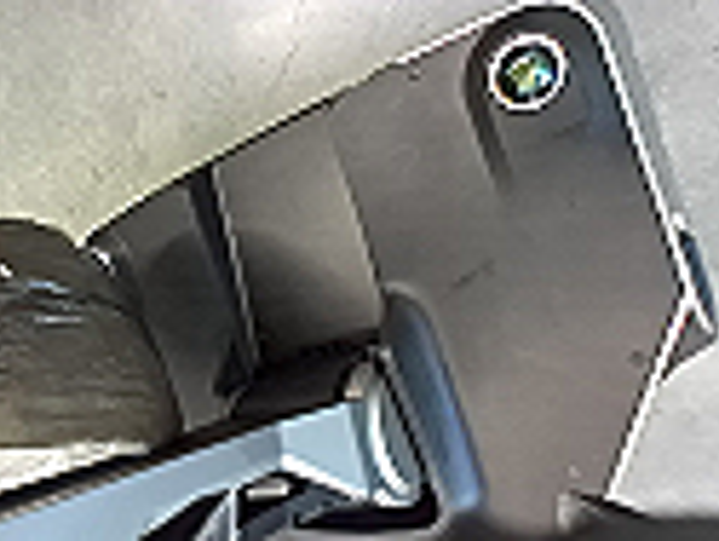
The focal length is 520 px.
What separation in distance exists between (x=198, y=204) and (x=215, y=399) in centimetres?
22.7

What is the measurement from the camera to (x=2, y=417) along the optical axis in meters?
0.307

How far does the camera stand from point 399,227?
0.463m

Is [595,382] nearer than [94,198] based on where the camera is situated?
Yes

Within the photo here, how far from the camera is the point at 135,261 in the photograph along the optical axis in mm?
628

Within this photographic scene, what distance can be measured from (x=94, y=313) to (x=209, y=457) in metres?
0.182

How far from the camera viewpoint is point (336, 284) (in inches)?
21.29

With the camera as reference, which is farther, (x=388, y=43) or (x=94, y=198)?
(x=94, y=198)

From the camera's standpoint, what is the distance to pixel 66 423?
1.064 feet

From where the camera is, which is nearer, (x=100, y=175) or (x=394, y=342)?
(x=394, y=342)

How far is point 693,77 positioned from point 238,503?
624mm

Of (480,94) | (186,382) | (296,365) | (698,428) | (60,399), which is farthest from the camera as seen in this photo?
(698,428)

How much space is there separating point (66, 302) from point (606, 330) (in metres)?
0.412

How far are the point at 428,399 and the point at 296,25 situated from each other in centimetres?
56.8

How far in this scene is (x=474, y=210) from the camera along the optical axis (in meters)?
0.434

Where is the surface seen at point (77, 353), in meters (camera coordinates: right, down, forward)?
(-0.202, 0.060, 0.361)

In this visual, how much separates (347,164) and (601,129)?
8.10 inches

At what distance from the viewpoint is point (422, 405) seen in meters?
0.451

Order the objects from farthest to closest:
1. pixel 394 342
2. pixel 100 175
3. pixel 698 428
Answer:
pixel 100 175, pixel 698 428, pixel 394 342

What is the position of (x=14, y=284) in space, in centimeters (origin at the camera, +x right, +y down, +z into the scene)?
(-25.1, 1.1, 36.2)

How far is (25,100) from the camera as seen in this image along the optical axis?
99.1 centimetres

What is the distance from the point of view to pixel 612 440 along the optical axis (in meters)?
0.416

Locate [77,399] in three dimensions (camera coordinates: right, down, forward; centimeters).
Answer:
(-18.9, 8.7, 33.8)
